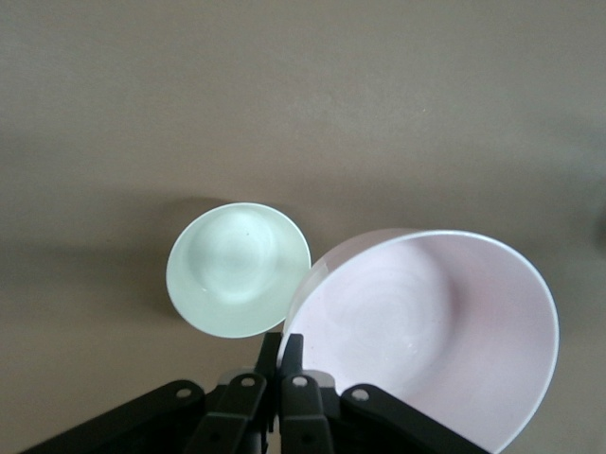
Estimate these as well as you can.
* **more distant of the point at (x=101, y=89) / the point at (x=141, y=260):** the point at (x=141, y=260)
* **camera range to the point at (x=321, y=163):** 34.0 cm
* **lens-to-point at (x=570, y=36) distance:** 38.0 cm
* **the point at (x=383, y=114) distance from viewpoint:** 34.6 cm
* **estimated depth of the point at (x=332, y=389):** 12.5 cm
* **camera depth of the point at (x=81, y=288):** 30.8 cm
